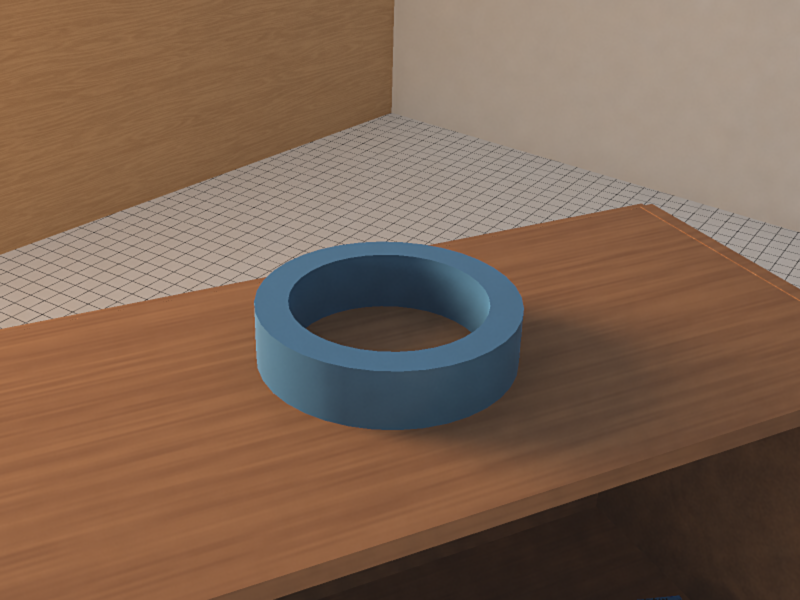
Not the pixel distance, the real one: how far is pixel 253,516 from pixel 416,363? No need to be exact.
Approximately 76 mm
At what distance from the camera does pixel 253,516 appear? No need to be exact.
Approximately 323 mm
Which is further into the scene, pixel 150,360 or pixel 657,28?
Pixel 657,28
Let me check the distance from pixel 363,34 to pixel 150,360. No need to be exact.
Approximately 3851 mm
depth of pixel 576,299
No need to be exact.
Approximately 452 mm
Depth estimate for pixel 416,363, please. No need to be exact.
Approximately 357 mm
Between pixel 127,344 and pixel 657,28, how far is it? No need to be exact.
Approximately 3379 mm
